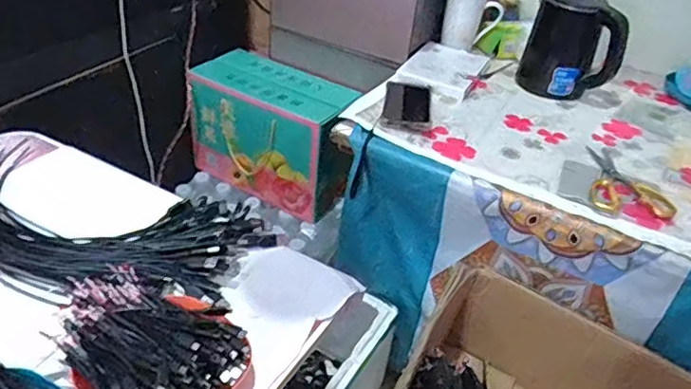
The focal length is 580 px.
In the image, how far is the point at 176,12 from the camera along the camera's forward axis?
1.083 metres

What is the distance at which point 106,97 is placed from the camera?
3.272ft

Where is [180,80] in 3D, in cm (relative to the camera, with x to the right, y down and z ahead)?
(-32.7, -22.7, 115.0)

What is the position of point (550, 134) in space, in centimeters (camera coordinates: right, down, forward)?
(33.7, -9.9, 95.2)

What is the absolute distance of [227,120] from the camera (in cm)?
114.7

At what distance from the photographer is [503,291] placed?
86.8 centimetres

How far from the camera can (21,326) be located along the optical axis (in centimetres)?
56.4

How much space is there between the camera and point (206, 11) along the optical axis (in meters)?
1.122

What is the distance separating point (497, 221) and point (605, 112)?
1.223 ft

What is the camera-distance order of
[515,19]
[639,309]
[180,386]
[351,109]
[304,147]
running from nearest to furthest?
[180,386] → [639,309] → [351,109] → [304,147] → [515,19]

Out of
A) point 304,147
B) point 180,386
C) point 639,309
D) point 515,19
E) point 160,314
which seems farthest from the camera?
point 515,19

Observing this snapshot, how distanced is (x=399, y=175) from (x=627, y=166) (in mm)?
354

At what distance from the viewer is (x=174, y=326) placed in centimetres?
51.6

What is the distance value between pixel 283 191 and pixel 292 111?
0.590 feet

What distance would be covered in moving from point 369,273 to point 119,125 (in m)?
0.521

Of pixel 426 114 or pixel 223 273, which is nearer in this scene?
pixel 223 273

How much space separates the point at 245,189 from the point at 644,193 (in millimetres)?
757

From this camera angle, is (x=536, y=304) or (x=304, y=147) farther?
(x=304, y=147)

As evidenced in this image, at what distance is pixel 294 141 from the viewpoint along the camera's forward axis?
3.588 ft

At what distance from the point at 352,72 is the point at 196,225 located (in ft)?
1.974

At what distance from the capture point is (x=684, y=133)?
100.3cm

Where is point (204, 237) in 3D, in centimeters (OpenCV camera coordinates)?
(-16.1, 4.9, 66.2)

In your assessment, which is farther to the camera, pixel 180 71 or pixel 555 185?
pixel 180 71
